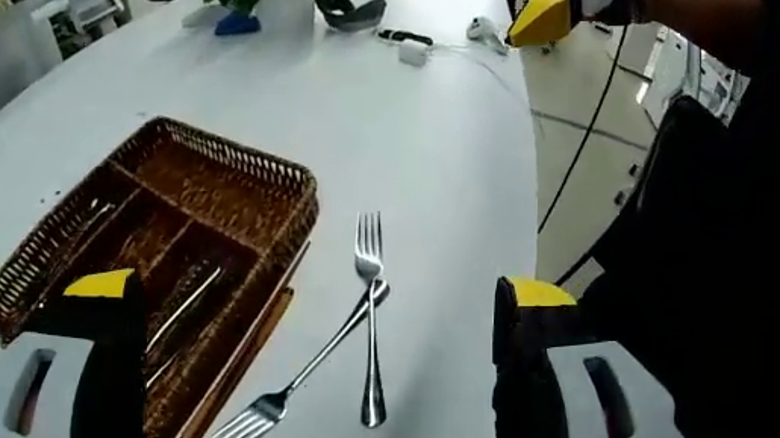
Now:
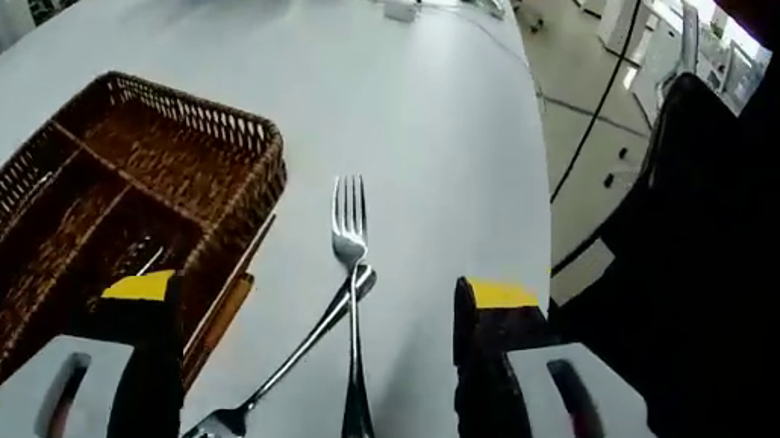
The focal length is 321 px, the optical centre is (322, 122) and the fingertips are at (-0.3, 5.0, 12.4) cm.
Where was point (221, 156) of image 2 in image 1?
[263, 194]
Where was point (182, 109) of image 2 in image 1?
[228, 154]
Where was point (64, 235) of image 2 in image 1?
[126, 259]
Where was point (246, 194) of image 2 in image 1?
[289, 226]
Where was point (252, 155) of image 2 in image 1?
[289, 193]
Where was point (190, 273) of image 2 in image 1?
[249, 287]
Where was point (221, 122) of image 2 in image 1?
[264, 166]
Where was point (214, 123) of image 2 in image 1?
[257, 167]
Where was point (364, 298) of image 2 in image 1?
[380, 306]
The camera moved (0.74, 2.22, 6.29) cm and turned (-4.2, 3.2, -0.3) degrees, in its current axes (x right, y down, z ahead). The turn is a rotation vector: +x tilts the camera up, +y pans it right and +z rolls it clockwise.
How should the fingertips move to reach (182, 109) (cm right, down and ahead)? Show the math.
Same point in image 1: (228, 154)
Lens distortion: too large to triangulate
Estimated depth: about 28.6 cm
Right of the camera: about -13.4 cm
Down from the camera: about -1.2 cm
From the fingertips = (right, down, depth) - fingertips = (-13.4, -1.2, 28.6) - (-0.3, 5.0, 12.4) = (-13.1, -6.2, 16.2) cm
Would closing now pinch that exact spot? no
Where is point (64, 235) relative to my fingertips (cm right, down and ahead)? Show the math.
Same point in image 1: (126, 259)
Lens distortion: too large to triangulate
Estimated depth: about 20.1 cm
Right of the camera: about -22.8 cm
Down from the camera: about 9.9 cm
From the fingertips = (right, down, depth) - fingertips = (-22.8, 9.9, 20.1) - (-0.3, 5.0, 12.4) = (-22.5, 4.9, 7.7) cm
Would closing now pinch that exact spot? no
